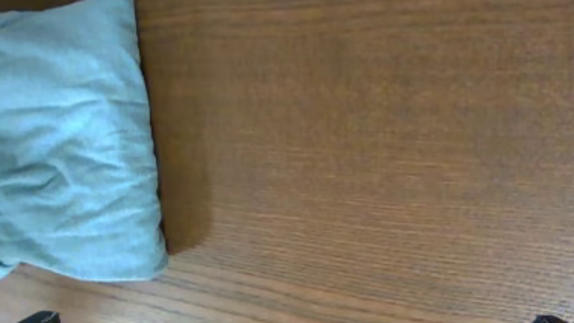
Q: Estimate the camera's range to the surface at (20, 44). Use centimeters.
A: Maybe 28.3 centimeters.
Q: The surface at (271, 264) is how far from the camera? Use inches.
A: 11.3 inches.
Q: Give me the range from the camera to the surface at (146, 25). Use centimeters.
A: It's about 29.5 centimeters away.
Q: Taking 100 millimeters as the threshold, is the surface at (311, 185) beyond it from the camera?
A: yes
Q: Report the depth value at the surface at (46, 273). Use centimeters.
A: Looks like 35.7 centimeters.
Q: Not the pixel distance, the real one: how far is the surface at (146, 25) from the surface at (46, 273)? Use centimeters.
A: Around 19.6 centimeters, point to point.
